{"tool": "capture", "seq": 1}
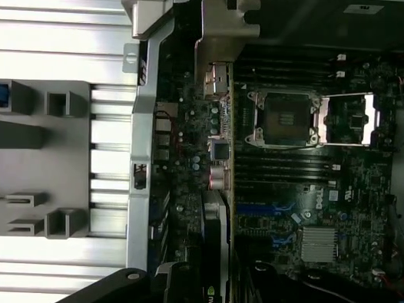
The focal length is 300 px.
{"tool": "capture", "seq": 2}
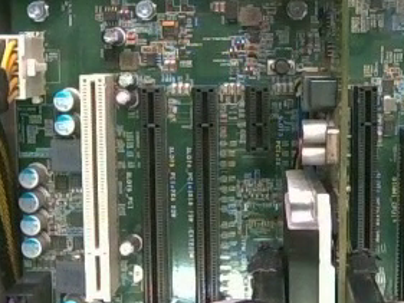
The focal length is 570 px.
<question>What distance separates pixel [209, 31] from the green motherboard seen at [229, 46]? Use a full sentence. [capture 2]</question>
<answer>The Euclidean distance from pixel [209, 31] to the green motherboard seen at [229, 46] measures 1.0 centimeters.</answer>
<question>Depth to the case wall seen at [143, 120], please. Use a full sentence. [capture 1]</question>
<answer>From the look of it, the case wall seen at [143, 120] is 23.4 centimeters from the camera.</answer>
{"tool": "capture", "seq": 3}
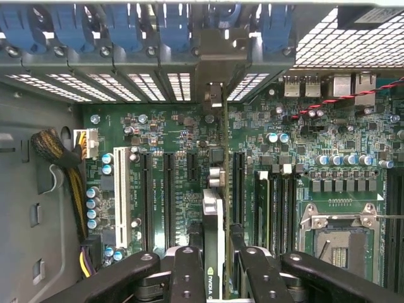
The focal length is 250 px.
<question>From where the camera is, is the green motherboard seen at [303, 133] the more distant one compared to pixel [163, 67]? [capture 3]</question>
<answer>yes</answer>
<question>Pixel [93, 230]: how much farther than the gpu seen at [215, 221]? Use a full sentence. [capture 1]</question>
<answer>The distance from the camera to pixel [93, 230] minus the distance to the gpu seen at [215, 221] comes out to 26.2 centimeters.</answer>
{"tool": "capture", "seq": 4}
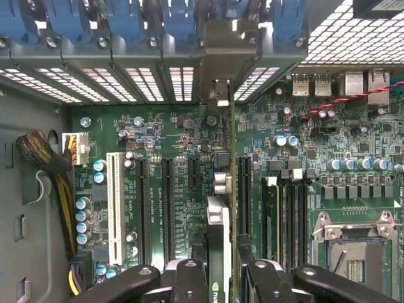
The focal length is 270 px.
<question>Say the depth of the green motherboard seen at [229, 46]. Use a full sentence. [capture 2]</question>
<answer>Looking through the camera, the green motherboard seen at [229, 46] is about 21.8 centimeters away.</answer>
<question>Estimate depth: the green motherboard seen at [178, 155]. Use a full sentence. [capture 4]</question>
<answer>The depth of the green motherboard seen at [178, 155] is 22.1 centimeters.</answer>
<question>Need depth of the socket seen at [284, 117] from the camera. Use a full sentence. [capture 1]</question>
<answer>The camera depth at the socket seen at [284, 117] is 38.5 centimeters.</answer>
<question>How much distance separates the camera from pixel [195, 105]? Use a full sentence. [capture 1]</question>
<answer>Along the camera's viewing axis, pixel [195, 105] is 38.4 centimeters out.</answer>
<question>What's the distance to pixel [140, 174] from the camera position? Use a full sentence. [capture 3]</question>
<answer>The photo places pixel [140, 174] at a depth of 21.9 centimeters.</answer>
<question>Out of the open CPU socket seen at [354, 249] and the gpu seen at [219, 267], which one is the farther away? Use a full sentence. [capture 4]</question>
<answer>Of the open CPU socket seen at [354, 249] and the gpu seen at [219, 267], the more distant from the viewpoint is the open CPU socket.</answer>
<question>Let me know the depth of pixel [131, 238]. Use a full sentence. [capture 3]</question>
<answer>Seen from the camera, pixel [131, 238] lies at a depth of 22.0 centimeters.</answer>
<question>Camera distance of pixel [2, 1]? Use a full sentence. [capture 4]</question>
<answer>Measured from the camera, pixel [2, 1] is 9.5 centimeters away.</answer>
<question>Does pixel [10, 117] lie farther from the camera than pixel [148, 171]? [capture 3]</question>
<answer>no</answer>
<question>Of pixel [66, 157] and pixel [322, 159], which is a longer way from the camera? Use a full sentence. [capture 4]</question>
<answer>Of pixel [66, 157] and pixel [322, 159], the one sitting further away is pixel [322, 159].</answer>
